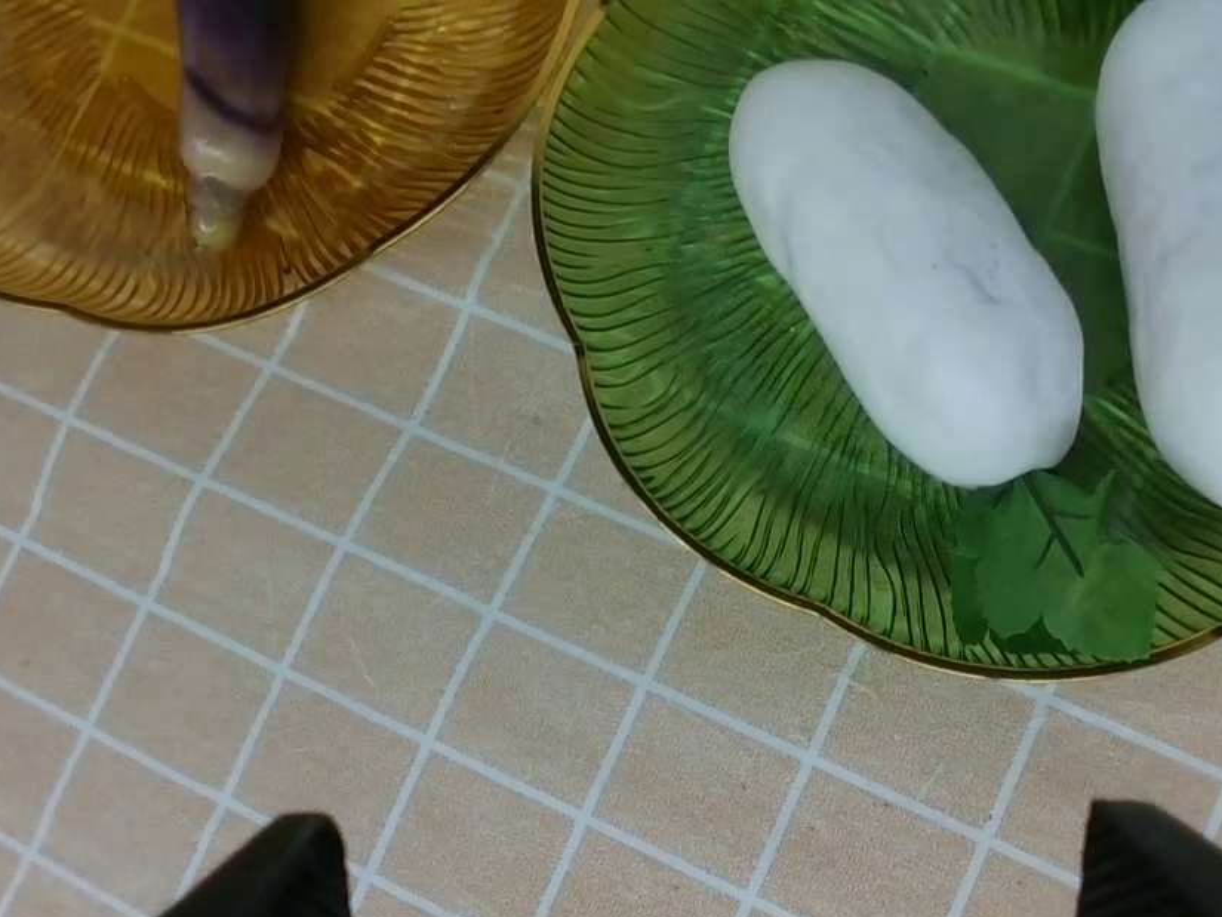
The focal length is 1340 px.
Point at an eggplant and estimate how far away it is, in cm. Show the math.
Location: (242, 46)
Endpoints: (179, 125), (283, 125)
Span in the image = 283 − 179 = 104 px
Actual span ≈ 2.9 cm
Distance from the camera = focal length × actual span ÷ span in the image = 1340 × 2.9 ÷ 104 = 37.4 cm
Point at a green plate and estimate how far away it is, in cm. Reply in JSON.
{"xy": [748, 449], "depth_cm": 35.9}
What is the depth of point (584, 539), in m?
0.368
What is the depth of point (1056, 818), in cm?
34.1
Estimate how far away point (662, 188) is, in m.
0.368
